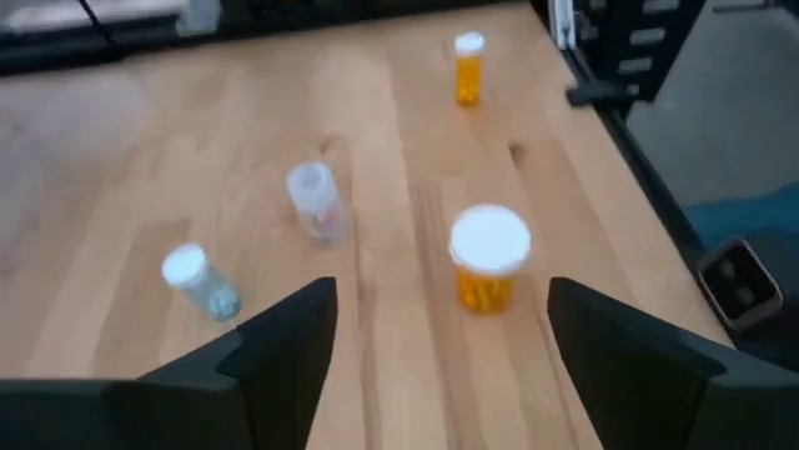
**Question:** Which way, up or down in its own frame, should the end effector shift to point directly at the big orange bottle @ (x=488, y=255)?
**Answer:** down

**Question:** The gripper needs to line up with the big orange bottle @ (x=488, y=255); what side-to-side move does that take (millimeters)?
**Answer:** 37 to the right

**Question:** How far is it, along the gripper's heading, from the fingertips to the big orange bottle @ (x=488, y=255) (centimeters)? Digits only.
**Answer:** 10.9

